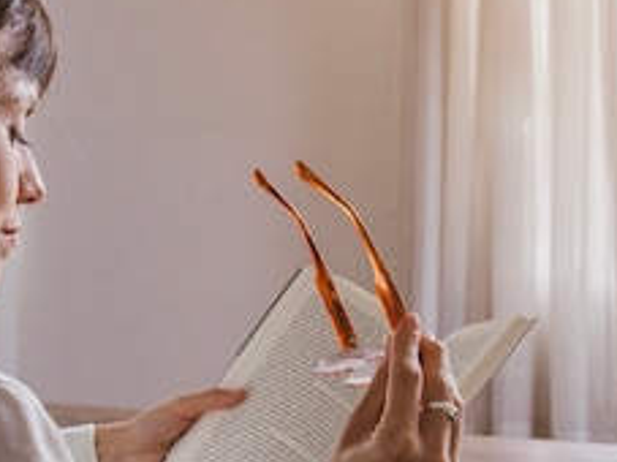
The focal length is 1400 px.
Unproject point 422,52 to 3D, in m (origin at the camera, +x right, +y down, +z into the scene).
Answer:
(0.21, -0.32, 2.61)

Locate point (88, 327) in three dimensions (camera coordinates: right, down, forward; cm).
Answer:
(-51, 22, 319)

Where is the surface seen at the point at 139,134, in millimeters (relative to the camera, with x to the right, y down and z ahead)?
(-374, -212, 3118)

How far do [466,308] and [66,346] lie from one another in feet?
3.50

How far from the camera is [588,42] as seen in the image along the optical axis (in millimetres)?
2506

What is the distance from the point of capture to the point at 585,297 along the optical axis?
8.19ft

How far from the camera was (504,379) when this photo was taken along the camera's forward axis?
2.55m

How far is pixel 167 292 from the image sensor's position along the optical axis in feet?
10.2

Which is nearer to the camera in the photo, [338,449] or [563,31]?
[338,449]

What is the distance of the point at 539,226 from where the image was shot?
2571 mm

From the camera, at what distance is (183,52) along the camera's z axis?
307cm

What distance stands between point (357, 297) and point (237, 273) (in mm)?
2009

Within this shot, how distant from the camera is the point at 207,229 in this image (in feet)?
10.0

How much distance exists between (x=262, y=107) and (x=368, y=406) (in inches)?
89.6

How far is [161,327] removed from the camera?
311 centimetres

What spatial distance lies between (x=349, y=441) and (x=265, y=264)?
2.29 metres

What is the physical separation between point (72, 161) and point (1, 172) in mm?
2424

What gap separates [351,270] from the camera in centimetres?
290

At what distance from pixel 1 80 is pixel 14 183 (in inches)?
2.5
